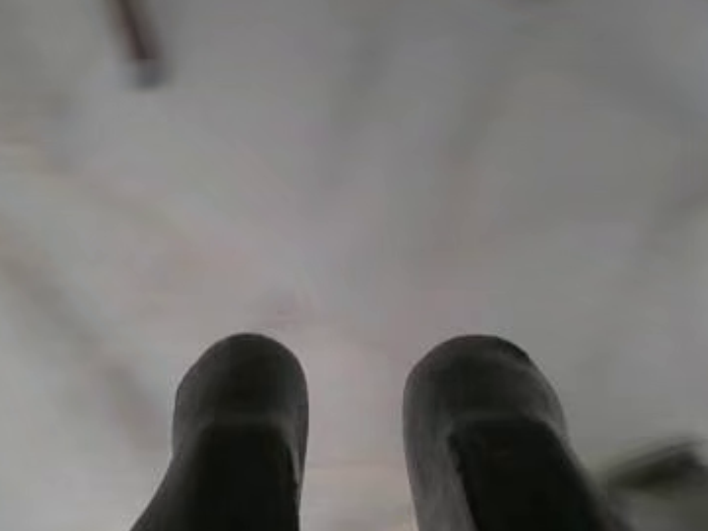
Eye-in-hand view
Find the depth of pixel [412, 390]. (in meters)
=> around 0.094 m
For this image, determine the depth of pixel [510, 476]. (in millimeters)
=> around 67 mm
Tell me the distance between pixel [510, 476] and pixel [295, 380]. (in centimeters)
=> around 4.6 cm
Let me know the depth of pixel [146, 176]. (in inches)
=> around 26.0 in
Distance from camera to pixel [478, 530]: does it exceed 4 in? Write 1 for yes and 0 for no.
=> 0
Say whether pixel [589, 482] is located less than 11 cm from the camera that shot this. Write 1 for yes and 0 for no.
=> 1
